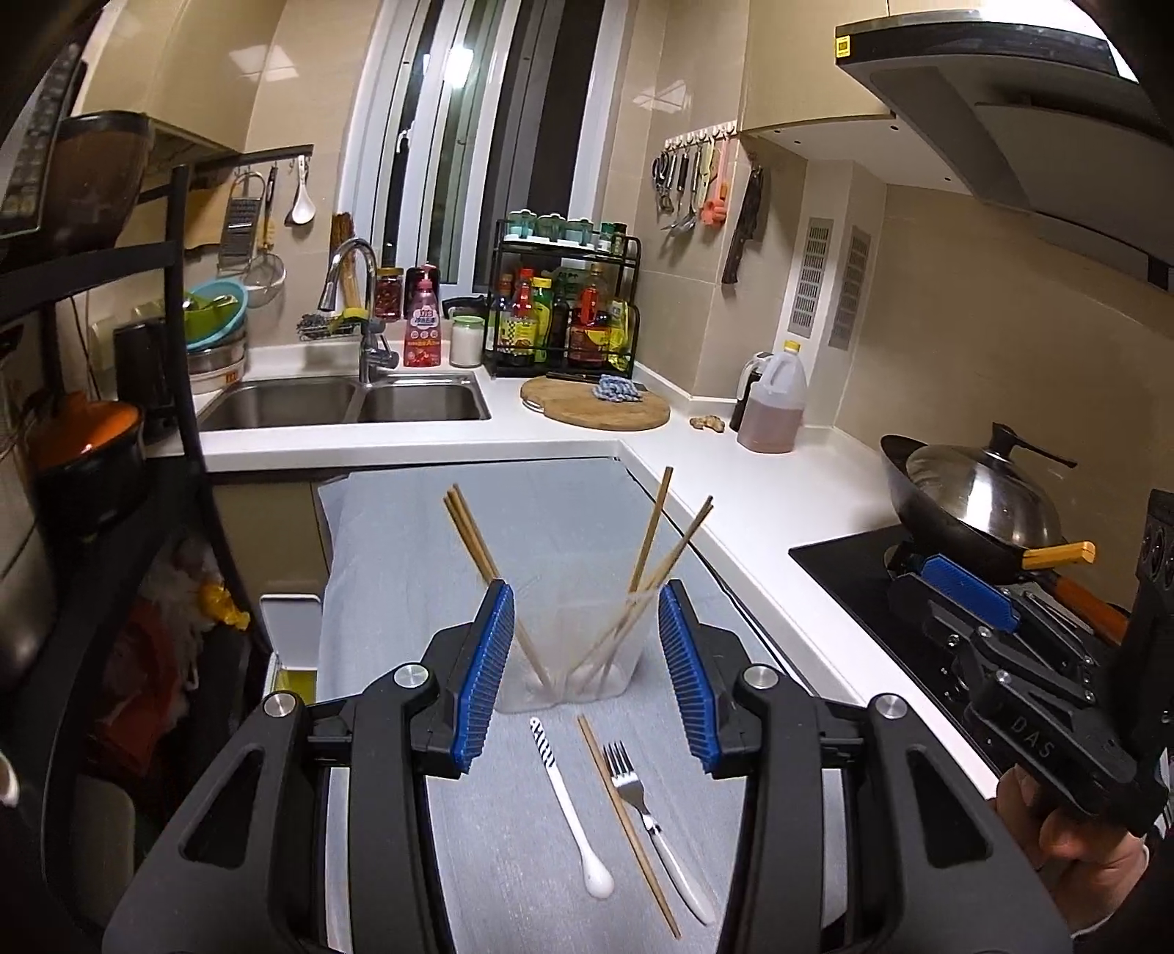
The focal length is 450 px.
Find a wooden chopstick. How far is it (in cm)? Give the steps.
Location: (658, 508)
Endpoints: (631, 593), (671, 467)
Size in the image = √((671 - 631)² + (593 - 467)²) = 132 px
Physical size ≈ 11.1 cm
Distance = focal length · physical size / size in the image = 450 · 11.1 / 132 = 37.8 cm
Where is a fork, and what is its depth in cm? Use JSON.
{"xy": [625, 780], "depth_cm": 33.2}
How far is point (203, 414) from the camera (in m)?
0.74
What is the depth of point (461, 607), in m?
0.50
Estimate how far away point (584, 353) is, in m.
1.21
